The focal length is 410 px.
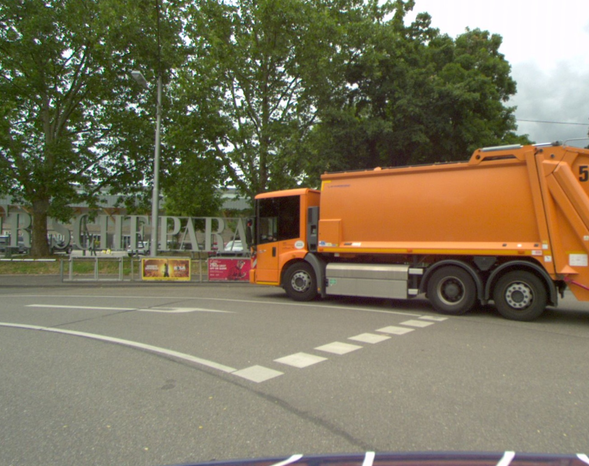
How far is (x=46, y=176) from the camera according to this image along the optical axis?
84.0 ft

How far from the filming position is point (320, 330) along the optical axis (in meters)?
7.59

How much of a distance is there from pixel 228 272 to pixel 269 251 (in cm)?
620

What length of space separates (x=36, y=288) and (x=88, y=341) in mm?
11644

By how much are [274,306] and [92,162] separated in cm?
1895

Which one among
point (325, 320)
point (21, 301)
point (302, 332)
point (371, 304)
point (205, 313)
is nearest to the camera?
point (302, 332)

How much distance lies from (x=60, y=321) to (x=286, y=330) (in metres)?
4.56

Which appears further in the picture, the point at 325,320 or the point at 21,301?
the point at 21,301

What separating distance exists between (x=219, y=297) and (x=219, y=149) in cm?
1127

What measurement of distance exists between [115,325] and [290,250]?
409 cm

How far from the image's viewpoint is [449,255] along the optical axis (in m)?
8.29

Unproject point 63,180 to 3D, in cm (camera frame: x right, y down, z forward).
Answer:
(-1264, -291, 2660)

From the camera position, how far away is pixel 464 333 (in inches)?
275

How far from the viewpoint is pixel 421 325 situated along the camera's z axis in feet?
25.4

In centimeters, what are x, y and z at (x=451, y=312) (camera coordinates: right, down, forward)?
(371, 186, 902)

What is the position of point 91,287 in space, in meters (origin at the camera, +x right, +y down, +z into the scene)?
(-7.24, 2.07, 17.02)

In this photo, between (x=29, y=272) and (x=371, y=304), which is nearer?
(x=371, y=304)

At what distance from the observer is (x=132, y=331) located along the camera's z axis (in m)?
7.93

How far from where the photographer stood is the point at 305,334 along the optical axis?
7286 millimetres

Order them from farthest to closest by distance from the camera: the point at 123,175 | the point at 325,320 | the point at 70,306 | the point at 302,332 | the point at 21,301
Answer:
the point at 123,175 → the point at 21,301 → the point at 70,306 → the point at 325,320 → the point at 302,332

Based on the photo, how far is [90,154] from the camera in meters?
23.1

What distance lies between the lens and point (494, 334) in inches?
267

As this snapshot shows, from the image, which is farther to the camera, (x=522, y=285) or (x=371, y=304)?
(x=371, y=304)
